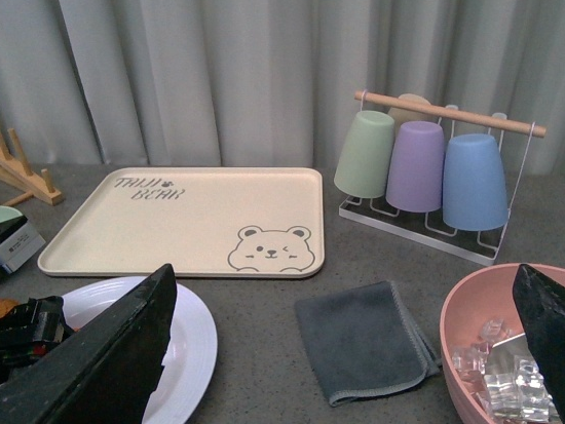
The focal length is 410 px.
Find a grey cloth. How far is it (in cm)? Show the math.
Position in the image: (369, 351)
Opposite edges: (307, 356), (421, 330)
Size in pixels = √((421 − 307)² + (356 − 330)²) = 117 px
True size ≈ 12.4 cm
Depth = focal length × true size / size in pixels = 410 × 12.4 / 117 = 43.5 cm
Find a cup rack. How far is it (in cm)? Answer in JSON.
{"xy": [426, 229], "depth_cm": 59.3}
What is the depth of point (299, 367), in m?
0.413
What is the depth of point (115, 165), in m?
0.795
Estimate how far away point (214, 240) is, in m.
0.589
